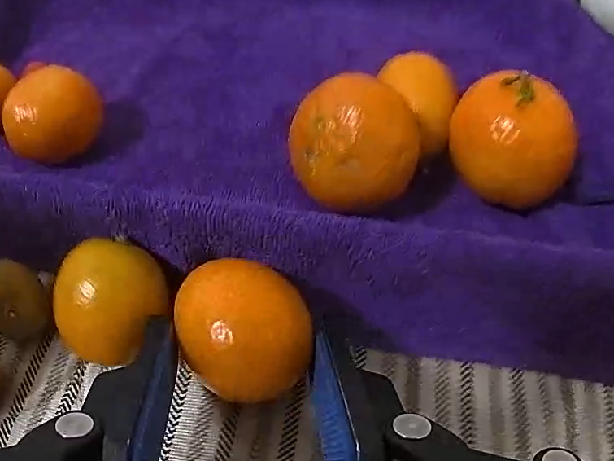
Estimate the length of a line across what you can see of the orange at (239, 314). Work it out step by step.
Physical size ≈ 3.6 cm
Opposite edges: (221, 259), (268, 401)
Size in the image = √((268 − 221)² + (401 − 259)²) = 150 px
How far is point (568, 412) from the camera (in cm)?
11.1
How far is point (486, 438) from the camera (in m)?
0.112
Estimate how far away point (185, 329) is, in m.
0.111
